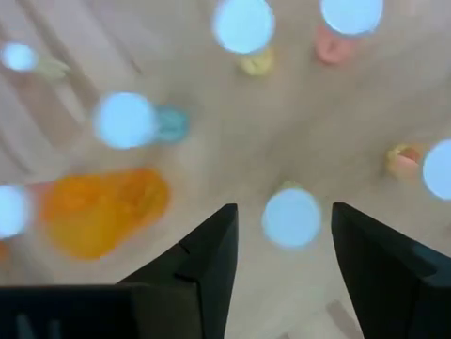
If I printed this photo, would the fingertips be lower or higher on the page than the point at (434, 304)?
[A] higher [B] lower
[A]
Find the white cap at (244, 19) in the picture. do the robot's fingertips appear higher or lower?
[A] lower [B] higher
[A]
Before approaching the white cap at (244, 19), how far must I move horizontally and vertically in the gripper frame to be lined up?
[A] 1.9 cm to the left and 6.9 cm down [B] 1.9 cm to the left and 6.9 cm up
[B]
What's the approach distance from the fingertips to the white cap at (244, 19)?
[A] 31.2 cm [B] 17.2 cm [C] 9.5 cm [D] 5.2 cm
[D]
